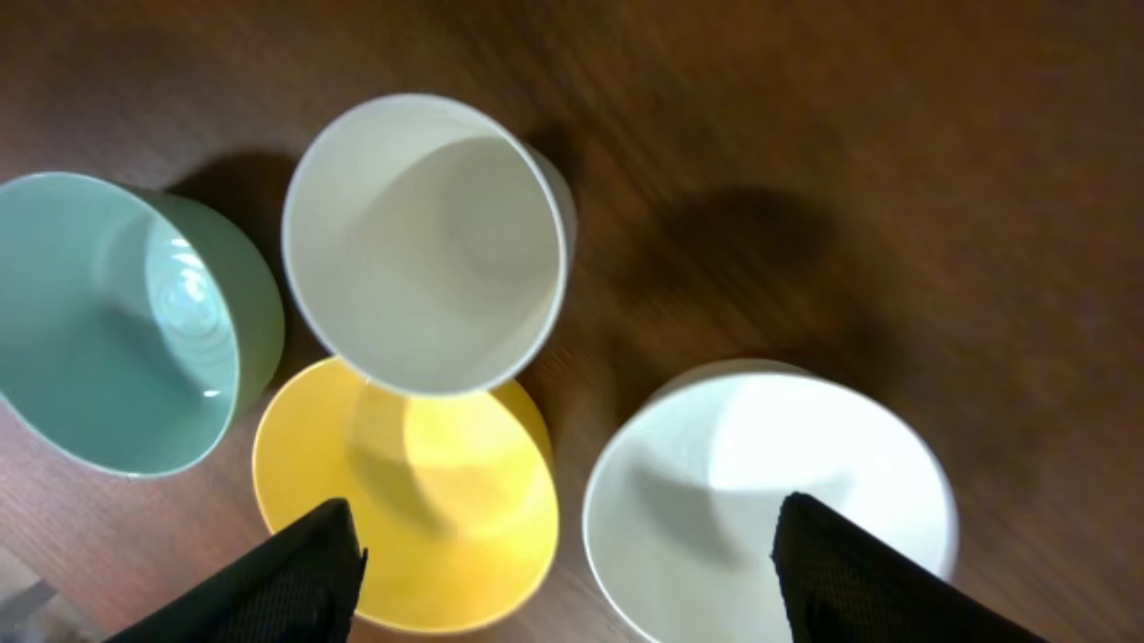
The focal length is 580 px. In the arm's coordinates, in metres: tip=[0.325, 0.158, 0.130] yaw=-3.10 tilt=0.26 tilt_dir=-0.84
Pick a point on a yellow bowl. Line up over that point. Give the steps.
Yellow bowl: at (435, 463)
Spot straight below the gripper: (631, 320)
Gap right in the image ≈ -0.085 m
Gap up in the image ≈ -0.071 m
Image right, in the arm's axes = (cos(yaw), sin(yaw)) = (cos(-3.10), sin(-3.10)) = (-0.999, -0.042)
Image up, in the arm's axes = (-sin(yaw), cos(yaw)) = (0.042, -0.999)
Move = gap right × image right + gap up × image up = -0.085 × (-0.999, -0.042) + (-0.071) × (0.042, -0.999) = (0.082, 0.074) m
Target = tip + move = (0.325, 0.158) + (0.082, 0.074) = (0.407, 0.232) m
Length of the move = √(0.082² + 0.074²) = 0.110 m
Lined up before the move (within 0.02 m)? 0.110 ≥ 0.02, so no
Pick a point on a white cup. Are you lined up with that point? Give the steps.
White cup: at (431, 217)
Spot straight below the gripper: (631, 320)
Gap right in the image ≈ -0.075 m
Gap up in the image ≈ 0.039 m
Image right, in the arm's axes = (cos(yaw), sin(yaw)) = (cos(-3.10), sin(-3.10)) = (-0.999, -0.042)
Image up, in the arm's axes = (-sin(yaw), cos(yaw)) = (0.042, -0.999)
Move = gap right × image right + gap up × image up = -0.075 × (-0.999, -0.042) + 0.039 × (0.042, -0.999) = (0.077, -0.036) m
Target = tip + move = (0.325, 0.158) + (0.077, -0.036) = (0.402, 0.122) m
Length of the move = √(0.077² + (-0.036)²) = 0.085 m
Lined up (within 0.02 m)? 0.085 ≥ 0.02, so no
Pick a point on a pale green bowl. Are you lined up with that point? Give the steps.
Pale green bowl: at (140, 304)
Spot straight below the gripper: (631, 320)
Gap right in the image ≈ -0.224 m
Gap up in the image ≈ -0.003 m
Image right, in the arm's axes = (cos(yaw), sin(yaw)) = (cos(-3.10), sin(-3.10)) = (-0.999, -0.042)
Image up, in the arm's axes = (-sin(yaw), cos(yaw)) = (0.042, -0.999)
Move = gap right × image right + gap up × image up = -0.224 × (-0.999, -0.042) + (-0.003) × (0.042, -0.999) = (0.224, 0.012) m
Target = tip + move = (0.325, 0.158) + (0.224, 0.012) = (0.549, 0.170) m
Length of the move = √(0.224² + 0.012²) = 0.224 m
Lined up (within 0.02 m)? 0.224 ≥ 0.02, so no
